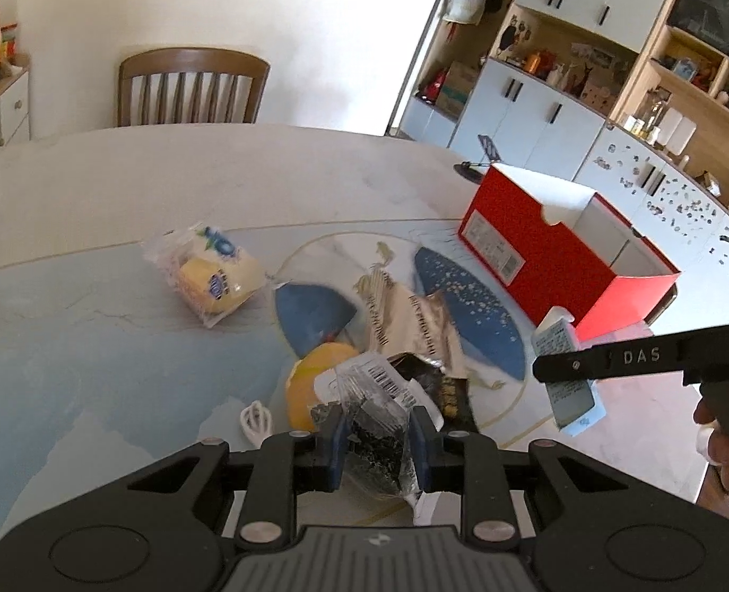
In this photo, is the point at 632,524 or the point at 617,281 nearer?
the point at 632,524

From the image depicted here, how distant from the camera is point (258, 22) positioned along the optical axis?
982mm

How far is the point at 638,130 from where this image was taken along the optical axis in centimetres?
175.7

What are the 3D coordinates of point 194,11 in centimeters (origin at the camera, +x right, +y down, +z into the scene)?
(-49.7, -83.4, 85.9)

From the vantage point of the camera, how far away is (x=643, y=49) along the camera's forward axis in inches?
56.99

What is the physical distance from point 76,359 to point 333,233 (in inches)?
11.29

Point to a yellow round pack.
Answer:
(307, 385)

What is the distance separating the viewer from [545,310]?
403 mm

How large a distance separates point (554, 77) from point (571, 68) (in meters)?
0.145

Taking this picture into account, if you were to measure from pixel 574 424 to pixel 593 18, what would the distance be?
2547mm

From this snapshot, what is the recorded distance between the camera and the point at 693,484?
297mm

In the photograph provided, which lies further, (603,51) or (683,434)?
(603,51)

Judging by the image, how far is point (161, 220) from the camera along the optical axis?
0.360 meters

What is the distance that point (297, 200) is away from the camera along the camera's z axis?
0.459 m

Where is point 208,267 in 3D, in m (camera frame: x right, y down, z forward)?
(-0.111, -0.021, 0.270)

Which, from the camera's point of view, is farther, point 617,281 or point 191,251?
point 617,281

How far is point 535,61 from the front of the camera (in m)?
2.214

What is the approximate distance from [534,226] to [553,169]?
208.8 centimetres

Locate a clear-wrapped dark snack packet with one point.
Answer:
(376,433)
